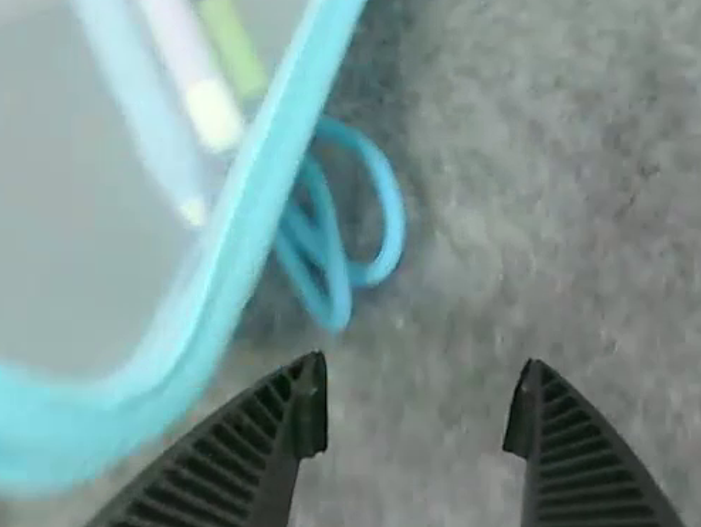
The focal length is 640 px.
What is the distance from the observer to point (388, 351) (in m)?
0.197

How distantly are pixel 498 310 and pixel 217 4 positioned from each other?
0.125 meters

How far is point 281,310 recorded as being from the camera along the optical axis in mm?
194

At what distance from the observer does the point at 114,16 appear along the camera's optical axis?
185 millimetres

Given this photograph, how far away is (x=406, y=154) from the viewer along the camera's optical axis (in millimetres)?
201

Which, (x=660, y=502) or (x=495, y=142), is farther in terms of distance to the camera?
(x=495, y=142)

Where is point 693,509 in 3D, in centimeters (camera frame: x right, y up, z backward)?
(11.2, -8.0, -20.4)

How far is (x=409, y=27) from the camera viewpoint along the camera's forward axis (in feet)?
0.666

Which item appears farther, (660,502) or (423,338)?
(423,338)

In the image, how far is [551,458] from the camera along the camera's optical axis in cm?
10.0

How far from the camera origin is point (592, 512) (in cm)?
8.8

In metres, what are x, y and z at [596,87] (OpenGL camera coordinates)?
(0.081, 0.058, -0.209)

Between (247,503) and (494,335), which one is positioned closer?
(247,503)

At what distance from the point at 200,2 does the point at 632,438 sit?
190 millimetres

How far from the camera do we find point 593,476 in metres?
0.095

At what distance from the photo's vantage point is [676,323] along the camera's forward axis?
207 millimetres

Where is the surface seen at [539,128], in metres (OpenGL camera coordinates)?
(0.062, 0.044, -0.206)

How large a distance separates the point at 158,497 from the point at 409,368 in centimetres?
11.5

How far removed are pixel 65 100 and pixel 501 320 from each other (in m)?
0.142

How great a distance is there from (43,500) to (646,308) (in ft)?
0.631

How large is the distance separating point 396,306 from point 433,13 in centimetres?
9.4
